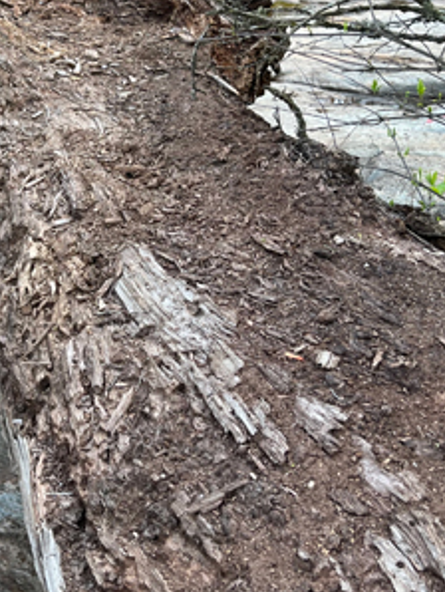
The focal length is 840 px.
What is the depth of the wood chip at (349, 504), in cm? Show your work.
Opposite edges: (332, 491), (366, 515)
Real size: about 7.2 cm
Size in pixels = sqrt((366 - 332)^2 + (515 - 491)^2) = 42 px
Distance from the camera = focal length * real size / size in pixels = 840 * 7.2 / 42 = 144.0 cm
